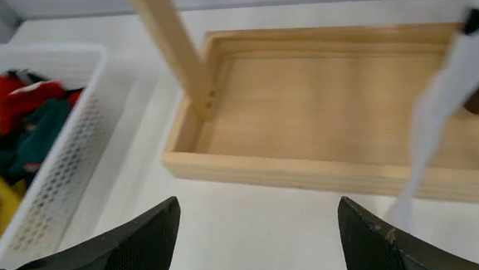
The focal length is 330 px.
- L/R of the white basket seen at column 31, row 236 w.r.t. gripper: left
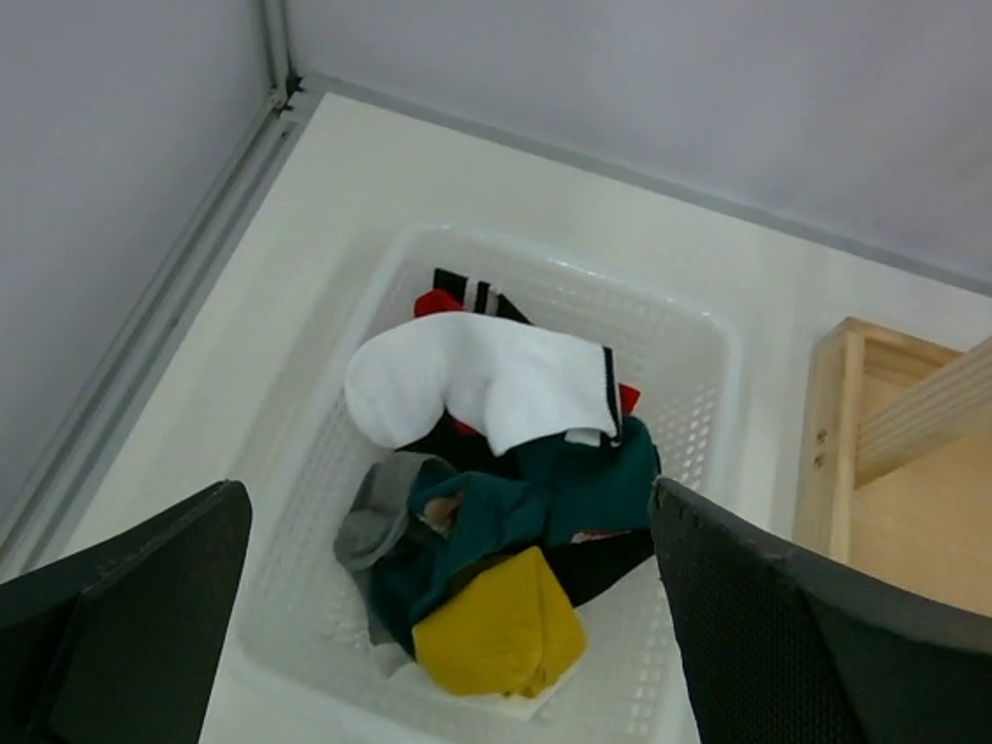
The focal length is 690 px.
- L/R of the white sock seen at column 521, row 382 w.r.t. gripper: right
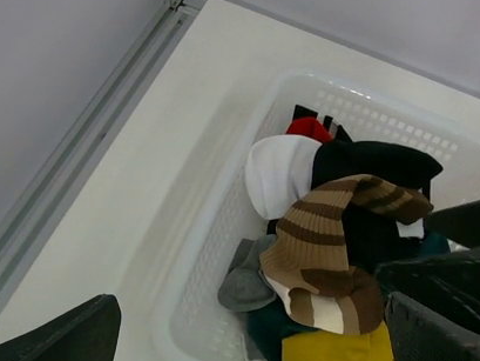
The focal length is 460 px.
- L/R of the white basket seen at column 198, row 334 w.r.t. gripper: left
